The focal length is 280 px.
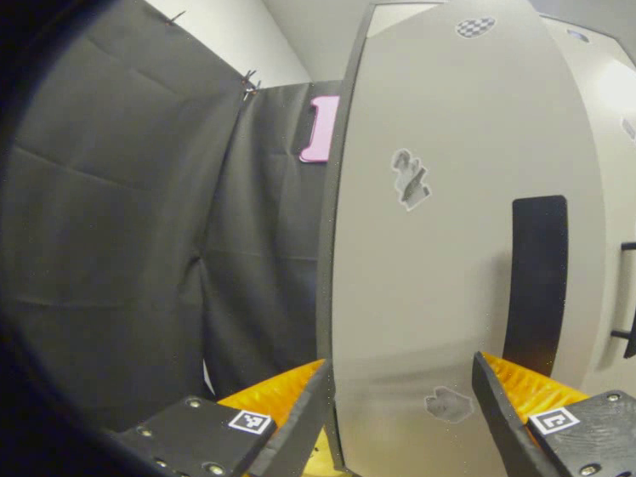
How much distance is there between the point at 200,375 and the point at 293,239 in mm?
764

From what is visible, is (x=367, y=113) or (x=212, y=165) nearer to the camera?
(x=367, y=113)

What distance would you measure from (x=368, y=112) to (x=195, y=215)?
33.91 inches

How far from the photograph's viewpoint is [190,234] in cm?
96.4

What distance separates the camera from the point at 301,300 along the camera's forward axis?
94.3 centimetres

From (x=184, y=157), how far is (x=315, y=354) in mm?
947

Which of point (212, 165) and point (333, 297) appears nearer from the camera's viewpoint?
point (333, 297)

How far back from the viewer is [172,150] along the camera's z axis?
86.9 centimetres

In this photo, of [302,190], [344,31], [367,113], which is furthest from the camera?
[344,31]

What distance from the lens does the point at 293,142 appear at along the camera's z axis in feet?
3.387

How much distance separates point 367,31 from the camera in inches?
14.73

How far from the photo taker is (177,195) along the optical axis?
913mm

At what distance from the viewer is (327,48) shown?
2.431 meters

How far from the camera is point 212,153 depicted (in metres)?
1.033

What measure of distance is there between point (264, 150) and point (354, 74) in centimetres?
75.1

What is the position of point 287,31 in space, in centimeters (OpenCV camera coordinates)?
(-59.1, -260.0, 225.1)

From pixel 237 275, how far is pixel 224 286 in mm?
84

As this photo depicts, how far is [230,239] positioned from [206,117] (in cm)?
58.1

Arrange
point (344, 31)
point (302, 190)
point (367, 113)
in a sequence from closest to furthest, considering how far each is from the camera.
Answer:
point (367, 113) → point (302, 190) → point (344, 31)

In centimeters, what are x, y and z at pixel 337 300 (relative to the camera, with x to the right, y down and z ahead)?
(2.1, 8.7, 33.0)

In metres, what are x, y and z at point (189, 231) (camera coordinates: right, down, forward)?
(-0.501, -0.022, 0.962)

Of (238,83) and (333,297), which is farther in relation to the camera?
(238,83)

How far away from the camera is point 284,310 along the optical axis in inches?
37.51
